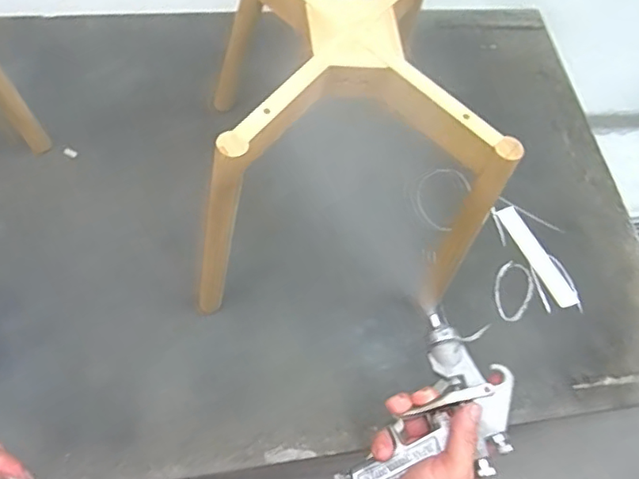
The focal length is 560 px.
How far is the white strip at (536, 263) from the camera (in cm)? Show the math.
Edge pixels: (502, 209), (574, 306)
Actual span ≈ 25.2 cm
Span in pixels = sqrt((574 - 502)^2 + (306 - 209)^2) = 121 px
Distance = focal length * actual span / span in pixels = 560 * 25.2 / 121 = 116.6 cm
